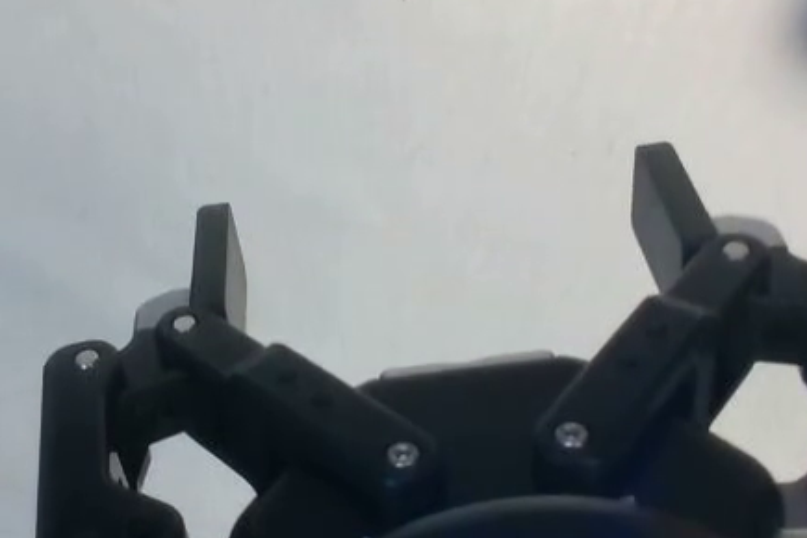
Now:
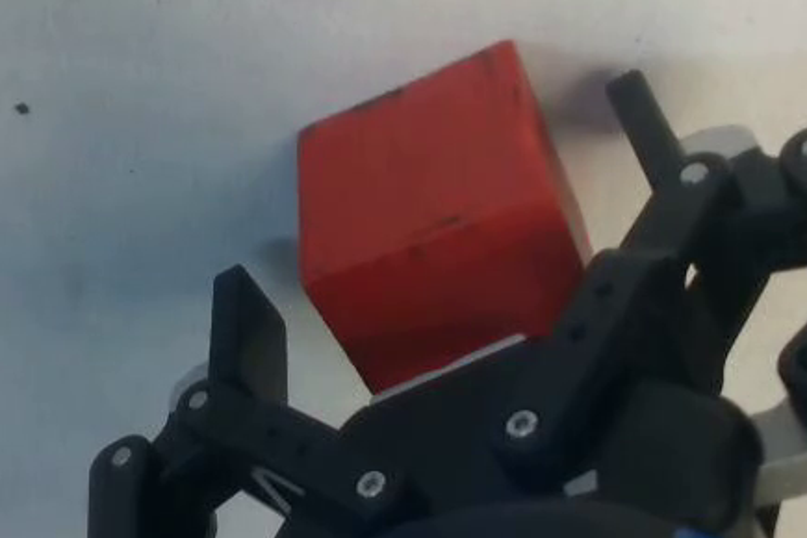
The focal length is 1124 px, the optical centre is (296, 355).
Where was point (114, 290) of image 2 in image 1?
out of view
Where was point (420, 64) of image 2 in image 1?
out of view
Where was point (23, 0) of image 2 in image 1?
out of view
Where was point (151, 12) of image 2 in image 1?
out of view
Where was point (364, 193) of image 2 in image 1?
out of view
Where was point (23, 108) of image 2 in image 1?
out of view
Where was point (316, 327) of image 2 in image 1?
out of view
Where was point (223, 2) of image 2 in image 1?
out of view
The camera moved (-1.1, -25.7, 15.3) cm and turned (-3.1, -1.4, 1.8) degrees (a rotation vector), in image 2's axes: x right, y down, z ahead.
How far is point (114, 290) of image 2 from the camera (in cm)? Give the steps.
In image 1: out of view, so can't triangulate
Depth by eye ≈ 27.7 cm
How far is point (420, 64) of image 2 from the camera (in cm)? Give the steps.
In image 1: out of view, so can't triangulate
Depth by eye ≈ 23.4 cm
